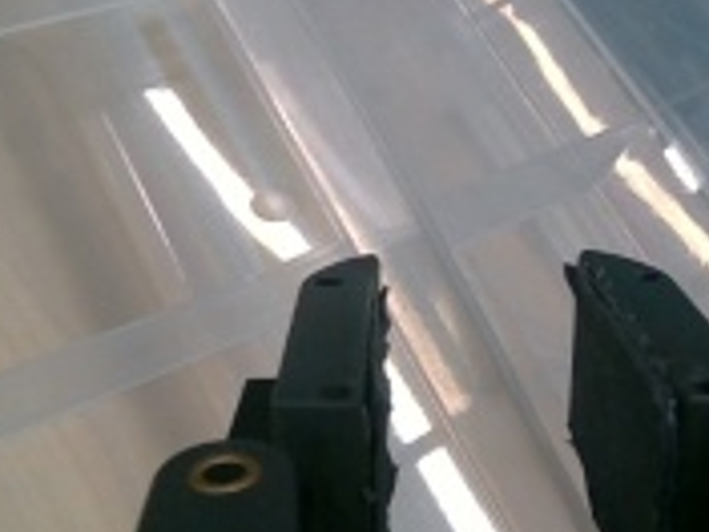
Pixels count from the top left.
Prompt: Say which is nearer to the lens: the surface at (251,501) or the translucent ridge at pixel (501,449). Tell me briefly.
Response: That's the surface at (251,501).

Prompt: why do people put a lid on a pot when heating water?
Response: a lid keeps heat in, so the water boils faster.

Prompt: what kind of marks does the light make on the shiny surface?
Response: it makes bright white and warm-toned streaks.

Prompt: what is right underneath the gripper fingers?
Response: a clear plastic divided container is below them.

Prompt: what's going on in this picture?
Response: a pair of black gripper fingers is held open over a clear plastic container with dividers, with bright reflections on the plastic.

